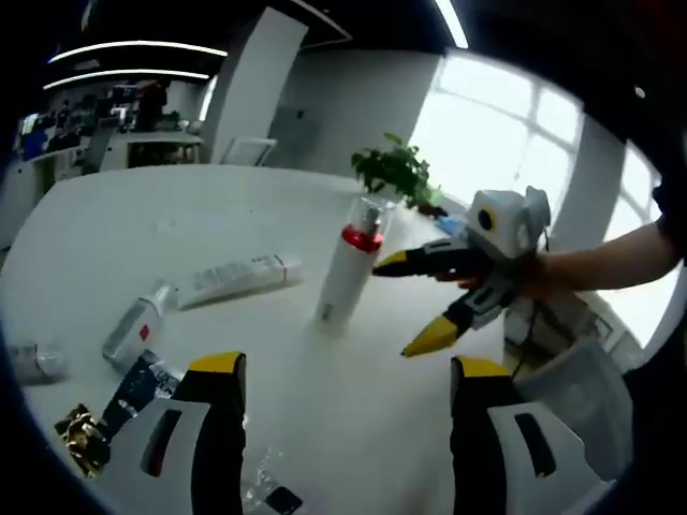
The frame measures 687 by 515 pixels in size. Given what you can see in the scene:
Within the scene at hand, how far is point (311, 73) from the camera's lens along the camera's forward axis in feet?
8.77

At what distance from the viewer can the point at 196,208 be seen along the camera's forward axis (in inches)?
17.20

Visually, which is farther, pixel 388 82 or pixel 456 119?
pixel 388 82

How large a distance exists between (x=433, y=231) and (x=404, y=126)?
1.85 m

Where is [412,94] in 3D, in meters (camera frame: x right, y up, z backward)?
(0.744, 1.870, -2.085)

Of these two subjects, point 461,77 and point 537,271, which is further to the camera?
point 461,77

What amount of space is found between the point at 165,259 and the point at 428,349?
366mm

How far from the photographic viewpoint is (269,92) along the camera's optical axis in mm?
2196

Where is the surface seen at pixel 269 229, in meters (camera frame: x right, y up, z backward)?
(-0.170, 0.059, -0.472)

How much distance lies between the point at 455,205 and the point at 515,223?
2206mm

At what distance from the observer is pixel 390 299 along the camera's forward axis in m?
0.38

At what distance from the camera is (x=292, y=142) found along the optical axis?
10.092ft

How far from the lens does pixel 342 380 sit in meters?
0.22

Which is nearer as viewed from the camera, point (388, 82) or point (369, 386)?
point (369, 386)

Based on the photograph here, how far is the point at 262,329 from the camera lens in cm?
23.9

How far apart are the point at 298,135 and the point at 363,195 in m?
2.50

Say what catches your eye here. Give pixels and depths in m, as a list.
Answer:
- potted plant [398,171]: 0.885 m
- bottle [349,266]: 0.230 m

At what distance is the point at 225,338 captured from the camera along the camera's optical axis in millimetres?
208
